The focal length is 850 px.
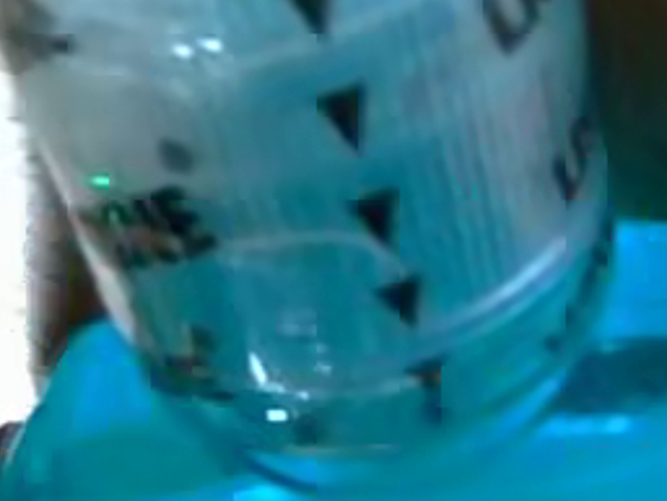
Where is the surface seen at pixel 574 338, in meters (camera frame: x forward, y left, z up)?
(0.067, -0.019, -0.007)

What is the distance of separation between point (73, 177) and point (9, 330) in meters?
0.042

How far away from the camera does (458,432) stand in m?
0.064

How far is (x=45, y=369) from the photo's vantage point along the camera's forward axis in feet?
0.330

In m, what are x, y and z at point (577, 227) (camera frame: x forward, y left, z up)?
(0.064, -0.019, 0.002)

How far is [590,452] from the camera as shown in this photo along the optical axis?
0.207 ft

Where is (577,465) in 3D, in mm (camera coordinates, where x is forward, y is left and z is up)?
(63, -18, -16)

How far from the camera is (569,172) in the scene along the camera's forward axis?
0.062 m

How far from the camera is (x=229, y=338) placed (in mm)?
62

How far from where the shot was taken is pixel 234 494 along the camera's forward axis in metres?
0.066

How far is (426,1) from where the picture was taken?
0.051m

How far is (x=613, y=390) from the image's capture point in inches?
2.58

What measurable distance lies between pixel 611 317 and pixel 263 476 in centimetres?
3.1

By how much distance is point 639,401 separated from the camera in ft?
0.212
